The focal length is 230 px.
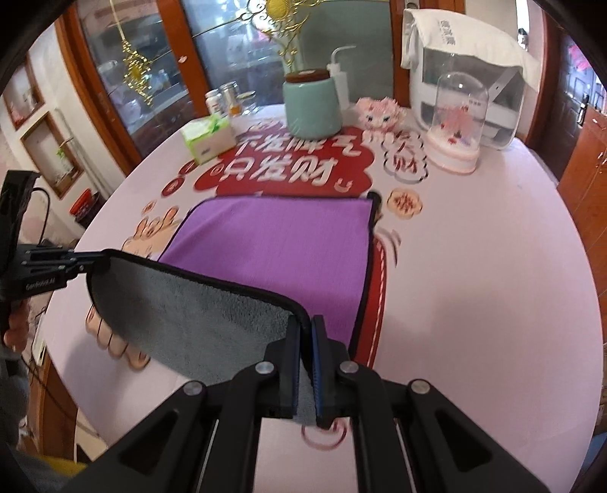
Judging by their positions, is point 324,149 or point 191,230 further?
point 324,149

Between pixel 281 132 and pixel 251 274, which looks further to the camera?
pixel 281 132

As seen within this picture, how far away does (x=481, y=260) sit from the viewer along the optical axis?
9.00 inches

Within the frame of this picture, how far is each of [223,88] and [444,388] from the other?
32.05 inches

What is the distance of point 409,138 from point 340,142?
148 mm

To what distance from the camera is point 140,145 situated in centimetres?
98.3

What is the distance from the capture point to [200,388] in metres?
0.065

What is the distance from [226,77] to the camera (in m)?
0.564

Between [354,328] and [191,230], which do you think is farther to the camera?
[191,230]

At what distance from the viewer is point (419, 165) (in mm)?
340

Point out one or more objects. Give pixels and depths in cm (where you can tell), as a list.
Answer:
- white appliance (511, 119)
- glass dome (459, 118)
- round table (474, 284): 21.4 cm
- pink plush (379, 114): 34.7 cm

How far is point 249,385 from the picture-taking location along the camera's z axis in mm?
69

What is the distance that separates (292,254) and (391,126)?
1.055 feet

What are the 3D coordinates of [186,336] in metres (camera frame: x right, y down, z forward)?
(-0.100, 0.064, 0.170)

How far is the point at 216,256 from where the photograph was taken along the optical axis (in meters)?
0.284

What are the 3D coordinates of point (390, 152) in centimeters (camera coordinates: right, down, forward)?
(15.6, -19.7, 36.9)

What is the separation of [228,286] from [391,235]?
0.204 metres

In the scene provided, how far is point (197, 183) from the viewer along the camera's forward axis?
1.329 ft
